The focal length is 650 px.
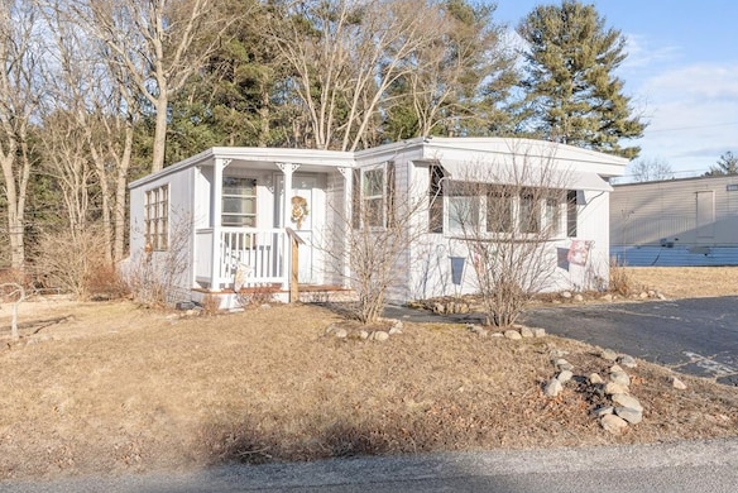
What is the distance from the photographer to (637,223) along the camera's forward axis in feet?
76.0

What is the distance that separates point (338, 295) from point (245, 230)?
1.85 metres

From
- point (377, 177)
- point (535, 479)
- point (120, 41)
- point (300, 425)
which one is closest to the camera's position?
point (535, 479)

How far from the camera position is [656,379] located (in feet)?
19.1

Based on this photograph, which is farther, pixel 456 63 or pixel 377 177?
pixel 456 63

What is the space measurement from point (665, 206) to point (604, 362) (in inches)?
705

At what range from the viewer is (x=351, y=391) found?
545 cm

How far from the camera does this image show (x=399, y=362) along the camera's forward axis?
6.13m

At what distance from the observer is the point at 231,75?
915 inches

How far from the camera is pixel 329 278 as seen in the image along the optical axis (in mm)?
12175

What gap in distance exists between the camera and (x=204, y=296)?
10.2 m

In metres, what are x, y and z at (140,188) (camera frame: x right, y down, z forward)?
(-5.26, -1.33, 15.05)

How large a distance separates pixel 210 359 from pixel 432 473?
3033 mm

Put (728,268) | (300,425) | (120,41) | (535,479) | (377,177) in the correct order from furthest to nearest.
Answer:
1. (120,41)
2. (728,268)
3. (377,177)
4. (300,425)
5. (535,479)

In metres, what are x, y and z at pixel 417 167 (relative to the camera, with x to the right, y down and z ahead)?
(0.78, -1.27, 10.44)

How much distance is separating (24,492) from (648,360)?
571 centimetres

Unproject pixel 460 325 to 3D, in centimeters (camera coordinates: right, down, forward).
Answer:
(111, 95, 784)

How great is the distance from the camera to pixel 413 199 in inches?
365

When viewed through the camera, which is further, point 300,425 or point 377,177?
point 377,177

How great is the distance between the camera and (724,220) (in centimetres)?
2050

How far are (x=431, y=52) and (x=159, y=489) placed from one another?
76.5 feet

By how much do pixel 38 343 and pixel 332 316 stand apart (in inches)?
138

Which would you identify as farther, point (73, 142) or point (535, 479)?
point (73, 142)
